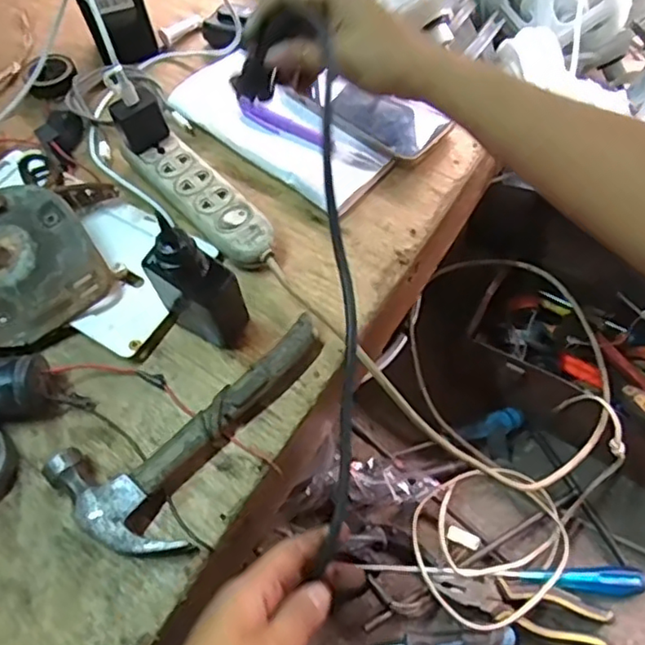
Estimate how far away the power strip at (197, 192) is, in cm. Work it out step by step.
Edges: (124, 143), (259, 267)
Physical size: about 15.8 cm
Size in pixels = sqrt((259 - 124)^2 + (267 - 143)^2) = 183 px
Focal length: about 620 px
Depth = focal length * physical size / size in pixels = 620 * 15.8 / 183 = 53.5 cm
